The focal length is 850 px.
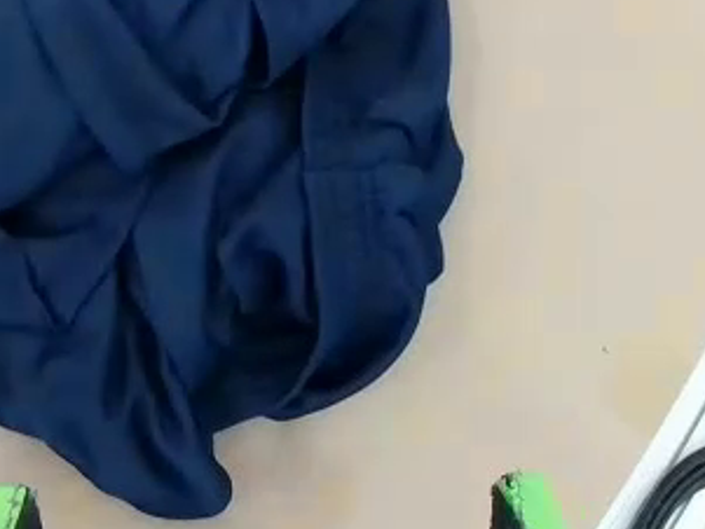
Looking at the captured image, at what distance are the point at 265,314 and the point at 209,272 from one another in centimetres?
3.1

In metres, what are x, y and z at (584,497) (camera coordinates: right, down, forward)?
(0.119, 0.119, 0.414)

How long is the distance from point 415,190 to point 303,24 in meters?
0.09

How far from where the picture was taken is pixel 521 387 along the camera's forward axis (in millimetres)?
411

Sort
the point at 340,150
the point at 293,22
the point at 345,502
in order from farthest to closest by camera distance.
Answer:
the point at 345,502 > the point at 340,150 > the point at 293,22

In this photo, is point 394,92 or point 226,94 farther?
point 394,92

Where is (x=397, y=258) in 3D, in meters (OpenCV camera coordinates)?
(0.019, -0.002, 0.356)

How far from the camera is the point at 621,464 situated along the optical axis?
0.42m

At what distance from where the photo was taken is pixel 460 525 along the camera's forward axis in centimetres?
40.5

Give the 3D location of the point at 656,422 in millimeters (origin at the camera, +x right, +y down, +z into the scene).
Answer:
(159, 82, 421)

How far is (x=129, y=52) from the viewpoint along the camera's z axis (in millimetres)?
313

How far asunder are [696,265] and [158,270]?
275 mm

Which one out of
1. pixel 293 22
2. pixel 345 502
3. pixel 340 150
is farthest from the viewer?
pixel 345 502

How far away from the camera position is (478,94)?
16.21 inches

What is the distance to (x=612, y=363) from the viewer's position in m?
0.42

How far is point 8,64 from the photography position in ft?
1.02

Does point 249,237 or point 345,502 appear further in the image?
point 345,502

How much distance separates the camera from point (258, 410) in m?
0.37

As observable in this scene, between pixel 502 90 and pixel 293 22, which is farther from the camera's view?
pixel 502 90

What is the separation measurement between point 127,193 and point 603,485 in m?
0.27

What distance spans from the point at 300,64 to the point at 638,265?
20.1cm

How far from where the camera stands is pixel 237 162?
13.42 inches

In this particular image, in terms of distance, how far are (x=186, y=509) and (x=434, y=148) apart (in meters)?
0.20
